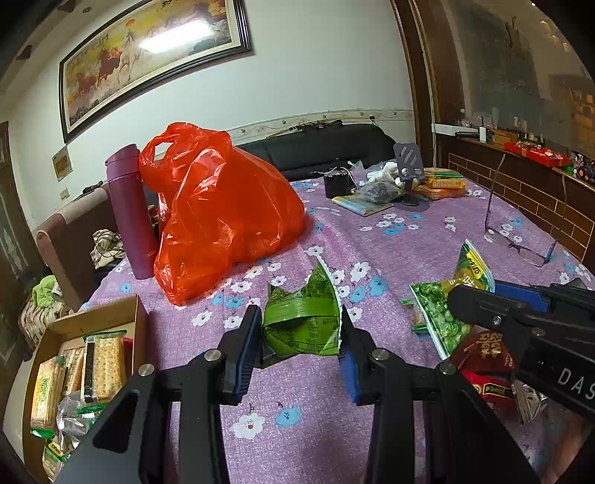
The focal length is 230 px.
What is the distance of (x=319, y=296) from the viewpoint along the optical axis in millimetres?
104

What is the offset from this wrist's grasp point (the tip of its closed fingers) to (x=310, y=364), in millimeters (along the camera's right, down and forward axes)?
(12, 63, 50)

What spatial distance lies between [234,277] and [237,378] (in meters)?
0.239

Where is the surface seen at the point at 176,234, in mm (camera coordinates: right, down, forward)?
(-150, -20, 258)

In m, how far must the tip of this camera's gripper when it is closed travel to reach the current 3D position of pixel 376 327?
0.107

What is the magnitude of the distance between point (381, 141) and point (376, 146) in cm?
6.0

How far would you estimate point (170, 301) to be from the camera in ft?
0.902

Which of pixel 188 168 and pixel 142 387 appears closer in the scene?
pixel 142 387

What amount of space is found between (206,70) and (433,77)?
1.533 metres

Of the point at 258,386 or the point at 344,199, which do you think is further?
the point at 344,199

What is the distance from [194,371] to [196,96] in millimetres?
1807

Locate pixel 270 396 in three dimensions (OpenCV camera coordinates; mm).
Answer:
(-21, 118, 158)

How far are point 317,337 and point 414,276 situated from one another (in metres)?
0.203

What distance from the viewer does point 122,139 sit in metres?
1.297

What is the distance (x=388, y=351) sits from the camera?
0.256 feet

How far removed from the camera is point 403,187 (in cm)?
42.0

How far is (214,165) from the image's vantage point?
0.268 m

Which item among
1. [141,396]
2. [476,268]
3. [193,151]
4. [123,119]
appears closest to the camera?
[141,396]

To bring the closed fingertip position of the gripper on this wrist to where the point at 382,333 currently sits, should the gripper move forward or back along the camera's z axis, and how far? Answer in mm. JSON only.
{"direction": "forward", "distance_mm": 60}

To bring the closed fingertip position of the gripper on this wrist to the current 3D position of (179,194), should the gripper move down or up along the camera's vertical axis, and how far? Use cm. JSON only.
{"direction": "up", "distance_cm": 10.6}

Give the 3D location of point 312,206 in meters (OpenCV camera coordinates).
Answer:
(0.034, -0.093, 0.474)

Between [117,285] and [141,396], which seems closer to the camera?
[141,396]

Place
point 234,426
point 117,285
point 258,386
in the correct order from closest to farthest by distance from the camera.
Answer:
point 234,426, point 258,386, point 117,285

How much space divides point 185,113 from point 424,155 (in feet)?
5.831

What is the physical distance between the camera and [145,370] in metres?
0.064

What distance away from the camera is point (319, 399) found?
150 millimetres

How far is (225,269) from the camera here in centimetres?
29.9
